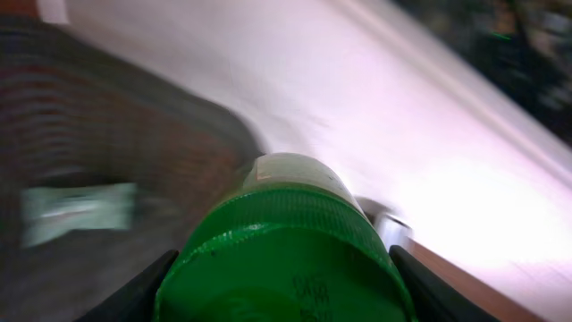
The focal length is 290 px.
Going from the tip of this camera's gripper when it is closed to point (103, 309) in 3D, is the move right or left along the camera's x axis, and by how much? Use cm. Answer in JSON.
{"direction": "left", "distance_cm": 3.7}

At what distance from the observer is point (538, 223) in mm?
590

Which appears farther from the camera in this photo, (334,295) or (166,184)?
(166,184)

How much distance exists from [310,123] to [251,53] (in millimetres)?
172

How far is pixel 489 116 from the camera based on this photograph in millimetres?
452

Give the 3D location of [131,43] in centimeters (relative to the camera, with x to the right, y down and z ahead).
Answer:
(-29.2, -22.2, 54.1)

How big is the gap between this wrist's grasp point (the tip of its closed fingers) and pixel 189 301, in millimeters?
33

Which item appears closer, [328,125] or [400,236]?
[328,125]

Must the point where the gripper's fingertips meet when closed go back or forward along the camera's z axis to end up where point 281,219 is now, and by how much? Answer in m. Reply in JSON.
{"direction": "back", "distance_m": 0.027}

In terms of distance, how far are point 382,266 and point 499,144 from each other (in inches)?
20.76

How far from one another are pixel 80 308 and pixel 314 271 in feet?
1.511

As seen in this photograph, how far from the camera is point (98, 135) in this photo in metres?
0.486

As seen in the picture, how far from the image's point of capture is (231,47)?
0.489 m

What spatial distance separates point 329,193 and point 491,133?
0.502 metres

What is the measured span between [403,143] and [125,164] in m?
0.493

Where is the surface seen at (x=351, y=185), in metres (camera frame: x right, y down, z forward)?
(0.150, 0.055, 0.676)

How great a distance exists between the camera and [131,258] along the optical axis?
17.33 inches

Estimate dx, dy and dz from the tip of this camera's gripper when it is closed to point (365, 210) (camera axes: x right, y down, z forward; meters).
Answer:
(0.200, 0.091, 0.646)

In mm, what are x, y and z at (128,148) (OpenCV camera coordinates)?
(-276, -24, 503)

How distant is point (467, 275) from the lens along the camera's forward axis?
0.819 meters

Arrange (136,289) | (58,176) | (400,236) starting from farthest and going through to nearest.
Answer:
(400,236) → (58,176) → (136,289)

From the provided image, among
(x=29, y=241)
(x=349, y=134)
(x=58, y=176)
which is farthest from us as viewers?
(x=349, y=134)

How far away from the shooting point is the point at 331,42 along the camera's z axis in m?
0.429

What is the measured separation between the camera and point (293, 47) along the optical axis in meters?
0.453

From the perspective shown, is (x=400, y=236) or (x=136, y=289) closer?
(x=136, y=289)

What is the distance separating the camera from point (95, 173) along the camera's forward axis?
18.16 inches

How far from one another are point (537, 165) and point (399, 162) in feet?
0.727
